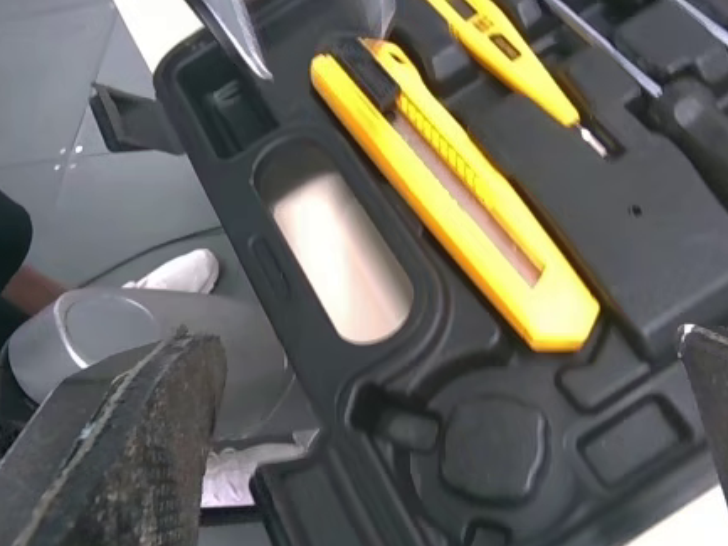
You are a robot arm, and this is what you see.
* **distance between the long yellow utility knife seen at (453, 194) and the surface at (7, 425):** 312 millimeters.
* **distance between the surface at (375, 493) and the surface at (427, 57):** 146 millimeters.
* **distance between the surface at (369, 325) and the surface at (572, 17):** 123 millimeters.
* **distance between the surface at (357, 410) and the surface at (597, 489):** 65 millimeters.
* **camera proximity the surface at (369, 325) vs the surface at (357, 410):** The surface at (357, 410).
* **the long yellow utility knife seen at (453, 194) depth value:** 206 millimeters.
